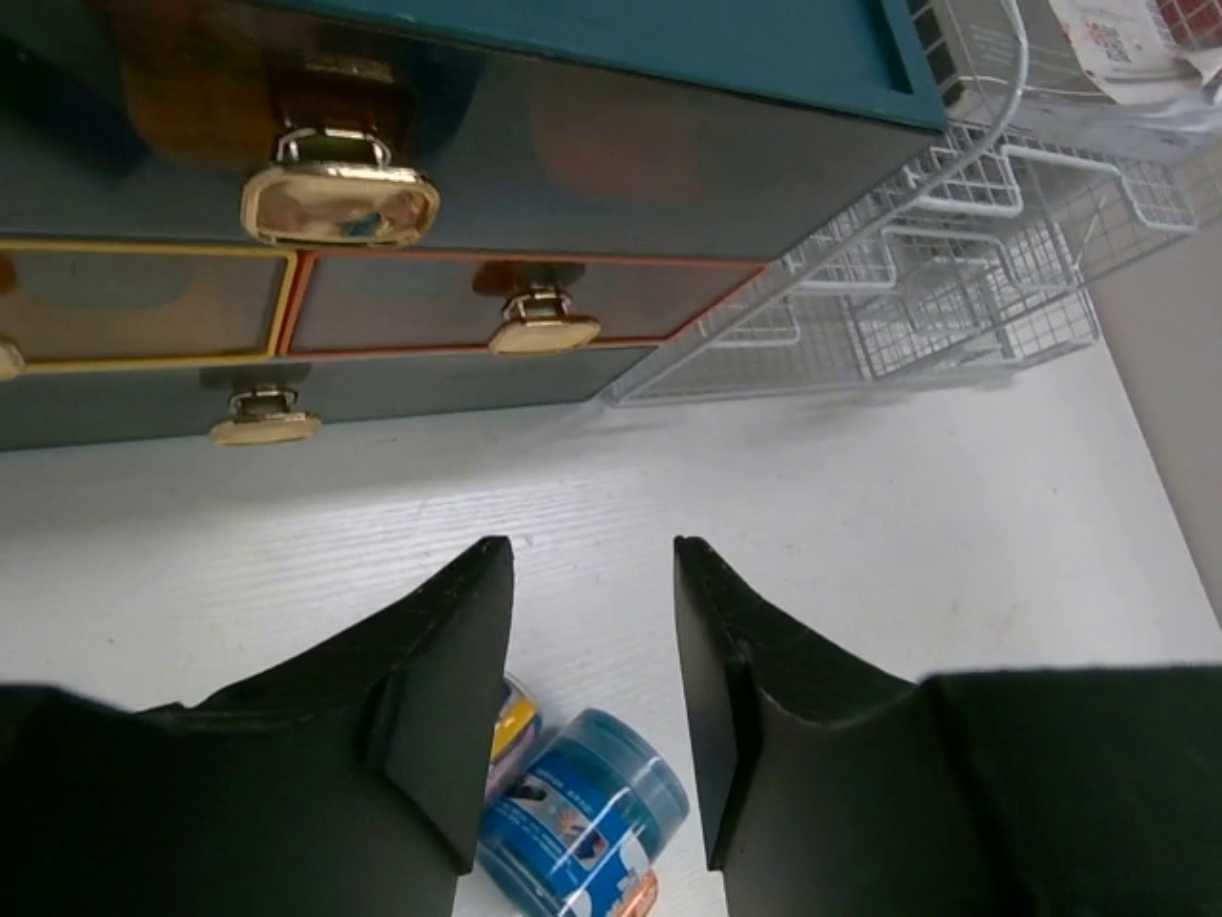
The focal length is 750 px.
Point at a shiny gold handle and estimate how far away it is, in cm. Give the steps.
Location: (264, 419)
Opposite edges: (266, 386), (266, 444)
Size in the image = 444 - 386 = 58 px
Physical size: about 2.3 cm
Distance from the camera = focal length * physical size / size in the image = 750 * 2.3 / 58 = 29.7 cm
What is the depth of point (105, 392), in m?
0.245
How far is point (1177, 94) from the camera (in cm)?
31.0
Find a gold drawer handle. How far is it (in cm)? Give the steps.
Location: (333, 190)
Opposite edges: (245, 187), (434, 187)
Size in the image = 434 - 245 = 189 px
Physical size: about 3.6 cm
Distance from the camera = focal length * physical size / size in the image = 750 * 3.6 / 189 = 14.3 cm
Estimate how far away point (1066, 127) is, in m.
0.294
